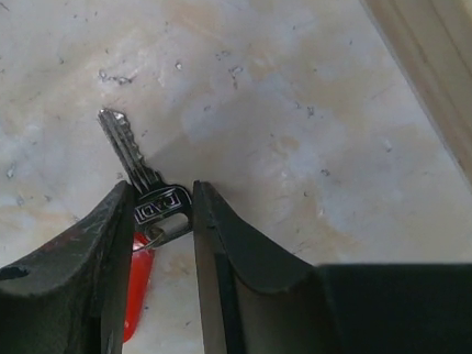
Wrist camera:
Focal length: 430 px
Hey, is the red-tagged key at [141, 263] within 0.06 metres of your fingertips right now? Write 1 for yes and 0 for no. 1
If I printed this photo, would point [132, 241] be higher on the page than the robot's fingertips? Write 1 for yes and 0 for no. 0.
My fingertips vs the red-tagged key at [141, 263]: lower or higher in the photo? In the photo, the fingertips appear higher than the red-tagged key at [141, 263].
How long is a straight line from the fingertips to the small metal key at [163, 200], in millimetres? 5 millimetres from the fingertips.
